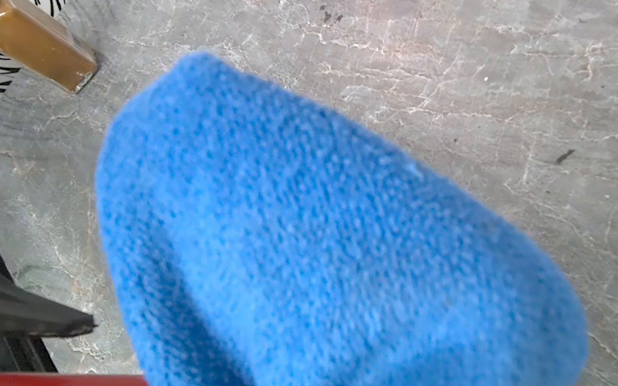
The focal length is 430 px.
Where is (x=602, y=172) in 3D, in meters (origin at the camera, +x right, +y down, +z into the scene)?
(0.160, -0.011, 0.214)

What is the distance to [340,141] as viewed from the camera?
0.220 feet

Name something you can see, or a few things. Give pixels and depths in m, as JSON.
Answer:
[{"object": "blue cloth", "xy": [333, 301], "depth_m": 0.064}]

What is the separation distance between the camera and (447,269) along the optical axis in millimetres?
60

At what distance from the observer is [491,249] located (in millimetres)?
60

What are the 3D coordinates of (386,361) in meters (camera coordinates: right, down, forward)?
(0.012, 0.024, 0.062)

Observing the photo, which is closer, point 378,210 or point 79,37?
point 378,210

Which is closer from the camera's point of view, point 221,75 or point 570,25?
point 221,75

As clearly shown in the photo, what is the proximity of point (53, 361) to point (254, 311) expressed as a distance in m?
0.390

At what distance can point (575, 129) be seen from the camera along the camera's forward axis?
0.751 ft

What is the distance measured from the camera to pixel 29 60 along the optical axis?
454 mm

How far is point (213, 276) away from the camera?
7.3 centimetres

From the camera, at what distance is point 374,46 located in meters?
0.321

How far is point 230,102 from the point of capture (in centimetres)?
7.1

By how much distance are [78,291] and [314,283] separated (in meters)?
0.388

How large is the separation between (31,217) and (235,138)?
47.3cm

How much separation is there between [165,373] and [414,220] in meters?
0.051

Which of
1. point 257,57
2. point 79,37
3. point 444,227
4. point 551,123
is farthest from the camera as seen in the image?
point 79,37
